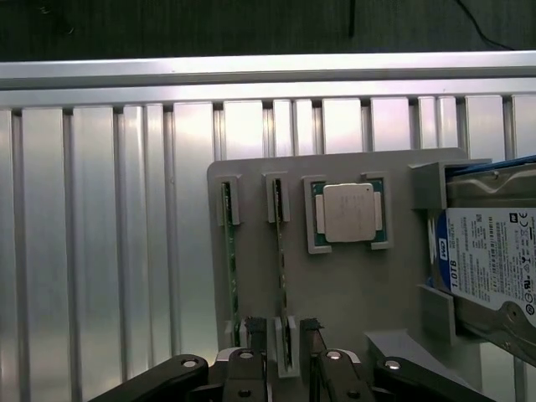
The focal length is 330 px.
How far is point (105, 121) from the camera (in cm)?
26.0
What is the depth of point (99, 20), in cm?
110.0
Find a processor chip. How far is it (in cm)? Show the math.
Position in the image: (348, 203)
Edges: (348, 183), (350, 241)
Size in the image = sqrt((350 - 348)**2 + (241 - 183)**2) = 58 px
Actual size ~ 4.3 cm
Depth = focal length * actual size / size in the image = 330 * 4.3 / 58 = 24.5 cm
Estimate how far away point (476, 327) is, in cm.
20.4
